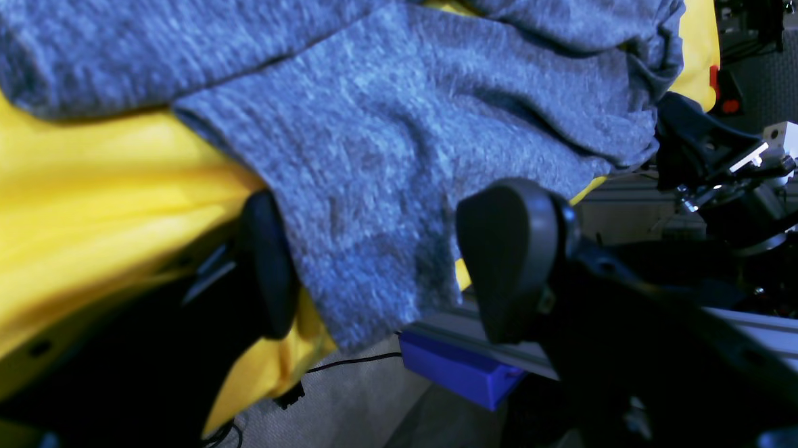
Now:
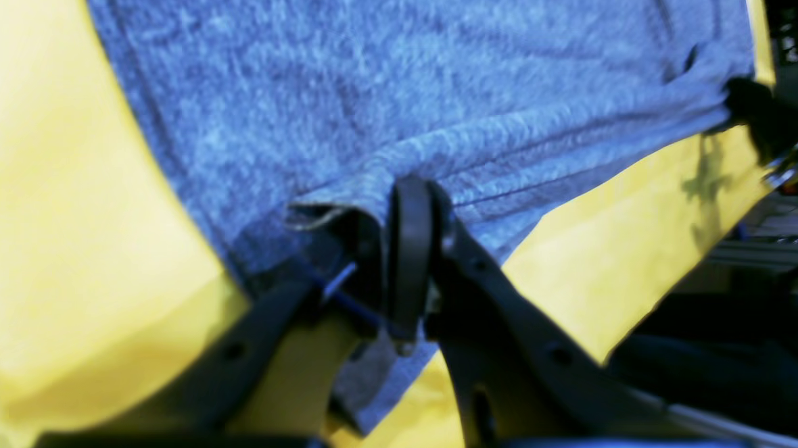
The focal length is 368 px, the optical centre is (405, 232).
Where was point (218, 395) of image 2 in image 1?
on the gripper
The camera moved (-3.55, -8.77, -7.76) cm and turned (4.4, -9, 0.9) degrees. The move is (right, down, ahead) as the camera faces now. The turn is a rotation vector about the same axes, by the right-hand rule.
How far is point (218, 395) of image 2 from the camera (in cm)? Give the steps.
Match in image 1: it moves with the camera, so can't triangulate
Depth ≈ 5.4 cm
